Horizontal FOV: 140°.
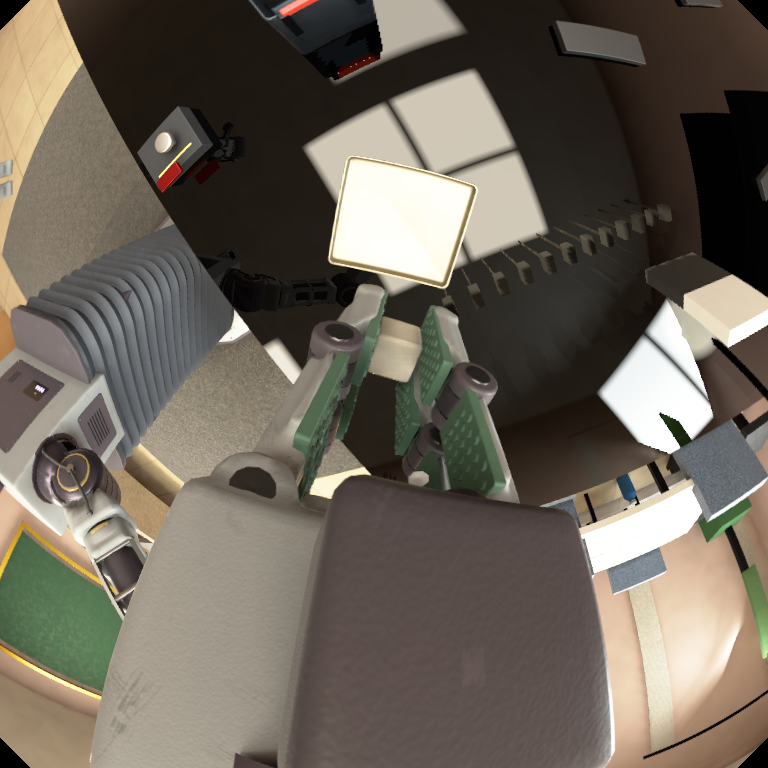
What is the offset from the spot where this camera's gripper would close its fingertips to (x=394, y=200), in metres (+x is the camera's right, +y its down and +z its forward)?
(0.013, -0.274, 0.293)

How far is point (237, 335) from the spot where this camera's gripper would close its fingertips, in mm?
1197

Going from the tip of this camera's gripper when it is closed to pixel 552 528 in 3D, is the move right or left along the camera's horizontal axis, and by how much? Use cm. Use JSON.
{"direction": "right", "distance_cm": 1.7}

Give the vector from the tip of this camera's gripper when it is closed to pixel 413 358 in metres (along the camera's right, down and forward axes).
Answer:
(0.009, -0.002, -0.005)

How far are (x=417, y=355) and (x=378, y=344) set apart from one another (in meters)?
0.02

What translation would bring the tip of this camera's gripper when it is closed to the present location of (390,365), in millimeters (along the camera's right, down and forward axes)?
(0, 1, -3)

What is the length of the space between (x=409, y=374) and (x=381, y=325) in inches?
0.96

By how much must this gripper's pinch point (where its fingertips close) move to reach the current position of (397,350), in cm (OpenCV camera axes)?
(0.3, -0.5, -0.7)

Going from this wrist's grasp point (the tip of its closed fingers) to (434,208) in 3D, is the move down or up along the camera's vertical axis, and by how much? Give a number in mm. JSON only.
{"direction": "up", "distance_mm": 263}

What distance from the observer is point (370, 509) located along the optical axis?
2.7 centimetres

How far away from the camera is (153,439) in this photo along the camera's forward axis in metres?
2.08

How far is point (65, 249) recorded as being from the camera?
1088 mm

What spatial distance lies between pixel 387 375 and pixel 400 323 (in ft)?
0.08

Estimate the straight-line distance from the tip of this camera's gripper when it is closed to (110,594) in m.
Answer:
0.46

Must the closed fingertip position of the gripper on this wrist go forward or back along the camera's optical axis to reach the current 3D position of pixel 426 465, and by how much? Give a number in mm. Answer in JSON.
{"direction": "back", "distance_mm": 28}

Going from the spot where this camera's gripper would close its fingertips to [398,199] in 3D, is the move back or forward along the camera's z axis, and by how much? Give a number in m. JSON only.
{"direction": "forward", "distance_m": 0.292}

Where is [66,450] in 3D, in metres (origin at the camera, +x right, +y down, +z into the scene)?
(-0.547, 0.115, 0.335)

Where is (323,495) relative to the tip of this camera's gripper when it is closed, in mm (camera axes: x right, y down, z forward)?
(-470, 870, 2160)

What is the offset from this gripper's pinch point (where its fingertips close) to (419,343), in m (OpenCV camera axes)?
(0.012, -0.008, -0.007)

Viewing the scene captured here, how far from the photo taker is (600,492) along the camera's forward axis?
2.17 meters
